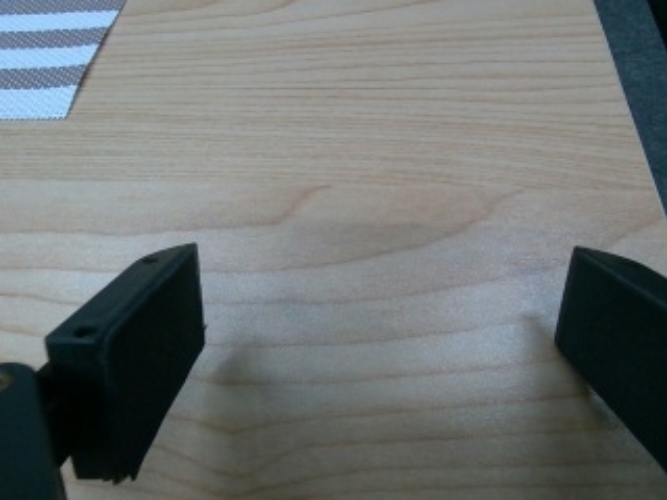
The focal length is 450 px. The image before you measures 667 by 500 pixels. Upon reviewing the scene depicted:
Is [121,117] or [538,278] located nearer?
[538,278]

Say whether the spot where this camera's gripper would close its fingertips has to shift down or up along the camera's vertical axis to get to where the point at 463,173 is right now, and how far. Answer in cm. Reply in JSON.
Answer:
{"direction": "up", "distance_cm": 3.0}

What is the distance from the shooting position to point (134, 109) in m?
0.15

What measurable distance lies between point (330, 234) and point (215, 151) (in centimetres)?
4.8

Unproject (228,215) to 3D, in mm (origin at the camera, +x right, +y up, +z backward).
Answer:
(-30, 10, -128)

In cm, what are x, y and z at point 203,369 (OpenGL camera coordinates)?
(-3.1, -2.8, -10.7)

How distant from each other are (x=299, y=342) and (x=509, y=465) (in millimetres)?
52

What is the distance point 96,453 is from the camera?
0.06 meters

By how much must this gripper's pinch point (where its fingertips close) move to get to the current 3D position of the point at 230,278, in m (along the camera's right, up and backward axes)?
(-0.036, 0.001, -0.006)

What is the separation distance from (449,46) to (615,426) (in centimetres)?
12.6

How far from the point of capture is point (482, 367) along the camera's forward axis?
103 millimetres

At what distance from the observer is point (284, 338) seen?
11.0 cm

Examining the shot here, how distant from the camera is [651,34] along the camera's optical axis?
1106 millimetres

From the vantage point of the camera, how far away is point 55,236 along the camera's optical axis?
0.424ft

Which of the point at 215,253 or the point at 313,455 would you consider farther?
the point at 215,253

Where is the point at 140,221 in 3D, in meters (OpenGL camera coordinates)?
(-0.055, 0.008, -0.130)

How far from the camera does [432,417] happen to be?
9.8cm

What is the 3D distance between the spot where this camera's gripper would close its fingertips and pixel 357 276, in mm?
5

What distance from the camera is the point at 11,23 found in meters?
0.18

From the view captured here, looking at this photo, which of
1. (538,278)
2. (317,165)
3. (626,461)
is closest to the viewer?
(626,461)

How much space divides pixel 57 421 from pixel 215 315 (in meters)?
0.06

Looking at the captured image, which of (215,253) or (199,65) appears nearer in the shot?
(215,253)

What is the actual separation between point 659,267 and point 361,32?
0.12 m

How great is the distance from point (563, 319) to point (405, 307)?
35 millimetres

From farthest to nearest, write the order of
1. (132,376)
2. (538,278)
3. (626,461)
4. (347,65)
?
(347,65), (538,278), (626,461), (132,376)

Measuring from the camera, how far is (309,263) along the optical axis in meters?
0.12

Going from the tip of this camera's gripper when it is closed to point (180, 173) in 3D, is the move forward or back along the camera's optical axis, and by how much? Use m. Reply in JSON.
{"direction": "forward", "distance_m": 0.025}
